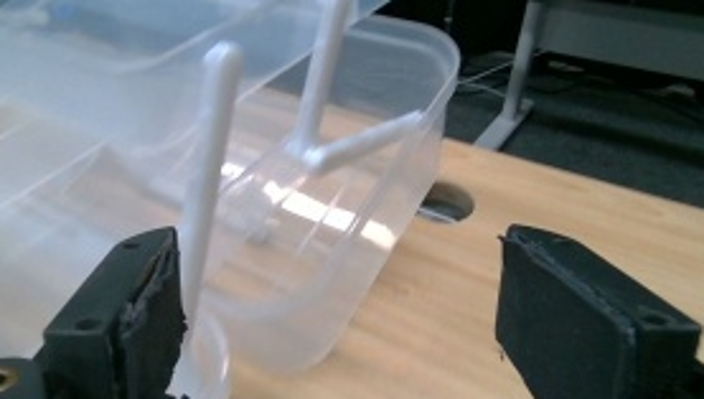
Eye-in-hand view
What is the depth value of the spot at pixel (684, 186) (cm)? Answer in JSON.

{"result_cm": 156.3}

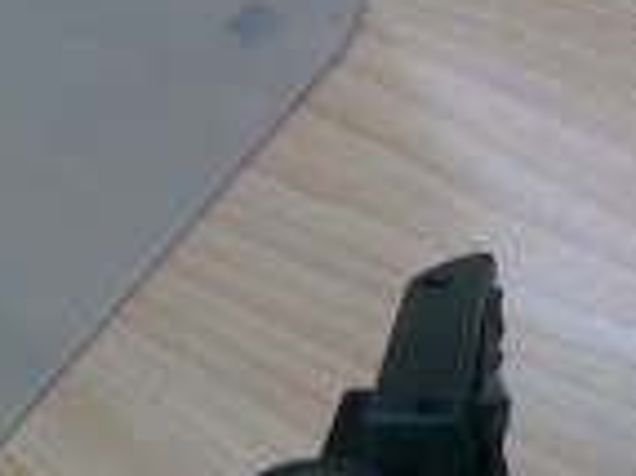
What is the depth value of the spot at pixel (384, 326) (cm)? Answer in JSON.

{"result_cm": 19.1}

